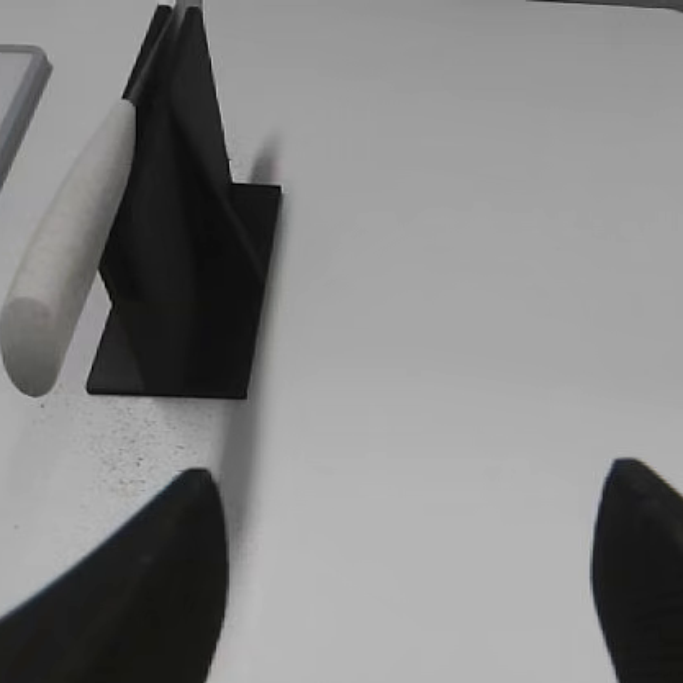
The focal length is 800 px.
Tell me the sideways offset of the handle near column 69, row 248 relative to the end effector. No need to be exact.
0.11 m left
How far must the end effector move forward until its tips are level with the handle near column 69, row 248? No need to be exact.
0.15 m
